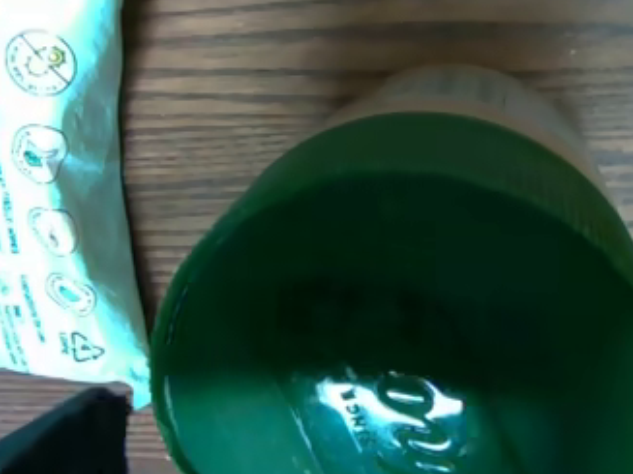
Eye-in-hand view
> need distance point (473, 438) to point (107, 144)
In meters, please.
approximately 0.119 meters
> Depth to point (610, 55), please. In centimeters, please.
approximately 12.9 centimeters
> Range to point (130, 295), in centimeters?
approximately 17.7 centimeters
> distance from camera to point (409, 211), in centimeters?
approximately 6.4 centimeters
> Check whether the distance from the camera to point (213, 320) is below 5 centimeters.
no
